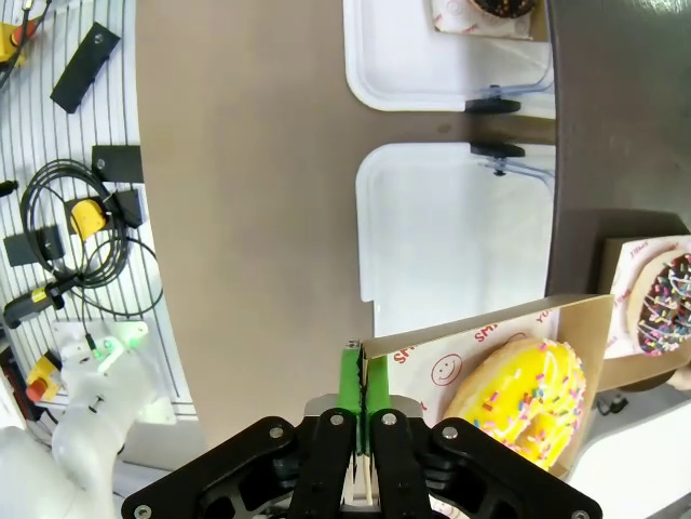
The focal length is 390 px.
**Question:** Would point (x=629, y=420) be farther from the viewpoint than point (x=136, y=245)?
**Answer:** Yes.

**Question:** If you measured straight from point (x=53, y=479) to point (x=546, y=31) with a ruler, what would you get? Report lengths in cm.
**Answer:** Approximately 83.1 cm.

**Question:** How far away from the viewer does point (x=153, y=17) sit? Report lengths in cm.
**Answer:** Approximately 34.6 cm.

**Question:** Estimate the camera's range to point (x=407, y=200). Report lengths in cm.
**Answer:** Approximately 44.2 cm.

